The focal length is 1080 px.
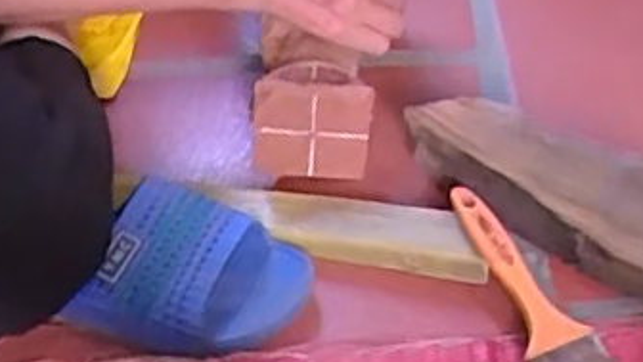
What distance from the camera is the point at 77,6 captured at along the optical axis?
2.265 ft

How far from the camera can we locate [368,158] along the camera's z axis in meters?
0.691

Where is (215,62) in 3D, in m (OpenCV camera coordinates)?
(-0.078, -0.087, 0.808)

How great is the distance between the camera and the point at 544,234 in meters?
0.628

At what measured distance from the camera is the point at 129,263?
0.608m

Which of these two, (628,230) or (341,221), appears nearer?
(628,230)

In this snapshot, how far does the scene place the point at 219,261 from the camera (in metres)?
0.638

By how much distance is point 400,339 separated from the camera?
1.999 ft

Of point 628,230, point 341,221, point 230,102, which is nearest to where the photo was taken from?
point 628,230

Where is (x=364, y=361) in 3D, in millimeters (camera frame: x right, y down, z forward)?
(24, 101, 600)

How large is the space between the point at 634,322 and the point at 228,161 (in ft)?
0.929

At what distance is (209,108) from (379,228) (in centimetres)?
19.0

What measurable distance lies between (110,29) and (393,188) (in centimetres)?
24.5

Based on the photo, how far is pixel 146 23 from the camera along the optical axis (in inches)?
32.04

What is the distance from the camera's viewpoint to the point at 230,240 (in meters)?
0.646

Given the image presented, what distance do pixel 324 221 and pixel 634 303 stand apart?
0.192 metres

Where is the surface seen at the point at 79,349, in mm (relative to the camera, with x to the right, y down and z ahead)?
(-137, 96, 622)

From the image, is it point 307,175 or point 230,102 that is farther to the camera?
point 230,102

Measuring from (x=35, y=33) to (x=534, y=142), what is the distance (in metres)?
0.316

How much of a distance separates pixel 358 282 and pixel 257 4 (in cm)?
19.3

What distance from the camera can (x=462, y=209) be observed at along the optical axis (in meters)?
0.634

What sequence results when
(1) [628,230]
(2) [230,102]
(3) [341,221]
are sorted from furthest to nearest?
(2) [230,102]
(3) [341,221]
(1) [628,230]
